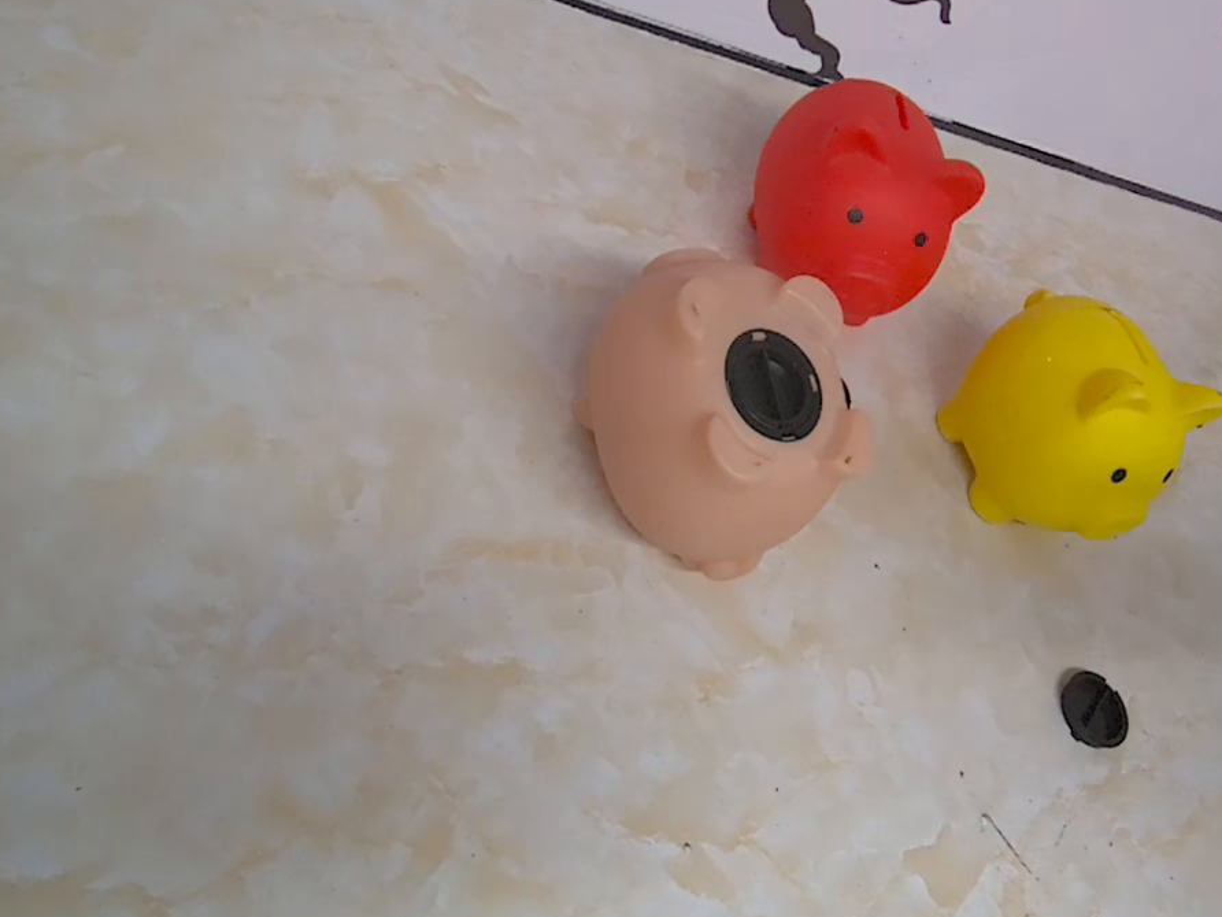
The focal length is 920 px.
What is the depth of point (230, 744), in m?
0.307
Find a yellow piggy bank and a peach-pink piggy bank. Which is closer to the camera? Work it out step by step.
Yellow piggy bank: at (1073, 418), depth ~ 43.7 cm
Peach-pink piggy bank: at (717, 407), depth ~ 33.2 cm
Depths: 33.2 < 43.7
Answer: peach-pink piggy bank
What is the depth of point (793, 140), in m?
0.466
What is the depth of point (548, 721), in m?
0.354
